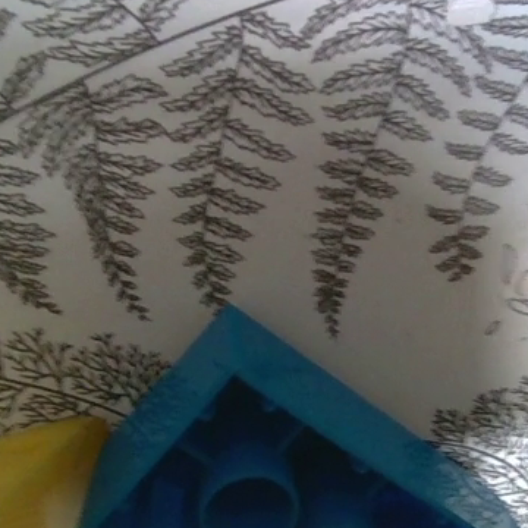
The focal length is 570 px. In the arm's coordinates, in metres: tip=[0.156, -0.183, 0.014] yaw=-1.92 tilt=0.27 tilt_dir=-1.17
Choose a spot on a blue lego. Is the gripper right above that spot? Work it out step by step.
Blue lego: at (251, 468)
Where the gripper would land: (328, 437)
Gap right in the picture: about -0.013 m
Gap up in the picture: about 0.010 m (as if seen from straight overhead; perspective puts the point's pixel below the landing spot)
Picture right, in the arm's axes = (cos(yaw), sin(yaw)) = (cos(-1.92), sin(-1.92)) = (-0.342, -0.940)
Picture up, in the arm's axes = (-sin(yaw), cos(yaw)) = (0.940, -0.342)
Move = gap right * picture right + gap up * picture up = -0.013 * (-0.342, -0.940) + 0.010 * (0.940, -0.342) = (0.014, 0.009) m
Target = tip + move = (0.156, -0.183) + (0.014, 0.009) = (0.170, -0.174) m
Distance to move = sqrt(0.014^2 + 0.009^2) = 0.017 m
Lined up (within 0.02 m)? 0.017 < 0.02, so yes
